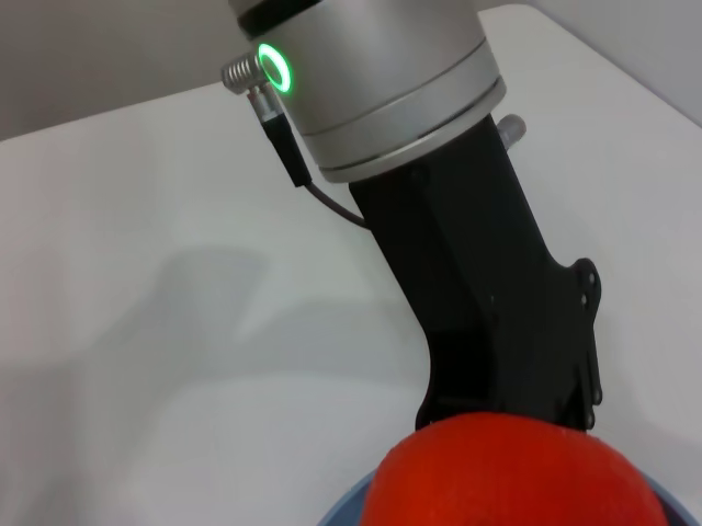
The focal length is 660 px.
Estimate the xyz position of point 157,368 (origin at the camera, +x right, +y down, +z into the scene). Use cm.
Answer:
(-12.6, 6.5, 41.9)

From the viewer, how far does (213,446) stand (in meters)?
0.376

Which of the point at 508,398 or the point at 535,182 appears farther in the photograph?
the point at 535,182

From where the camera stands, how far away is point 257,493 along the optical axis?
35.3 centimetres

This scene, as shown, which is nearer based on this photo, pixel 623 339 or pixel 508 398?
pixel 508 398

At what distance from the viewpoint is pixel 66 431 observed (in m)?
0.395

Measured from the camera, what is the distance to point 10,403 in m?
0.413

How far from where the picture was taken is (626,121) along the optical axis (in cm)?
54.3

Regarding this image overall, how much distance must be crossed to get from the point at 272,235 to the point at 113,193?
15.3 cm

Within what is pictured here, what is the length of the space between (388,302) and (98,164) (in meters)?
0.308

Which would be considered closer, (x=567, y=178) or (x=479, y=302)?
(x=479, y=302)

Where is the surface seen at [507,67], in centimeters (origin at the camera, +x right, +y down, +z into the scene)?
(13.9, -18.5, 62.5)

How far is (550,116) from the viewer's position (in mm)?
560

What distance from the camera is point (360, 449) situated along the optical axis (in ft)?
1.193

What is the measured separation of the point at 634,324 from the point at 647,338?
1.1 cm

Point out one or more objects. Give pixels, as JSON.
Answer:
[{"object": "orange", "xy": [517, 470]}]

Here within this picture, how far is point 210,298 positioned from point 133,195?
0.479ft

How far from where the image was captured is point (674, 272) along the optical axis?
0.426m
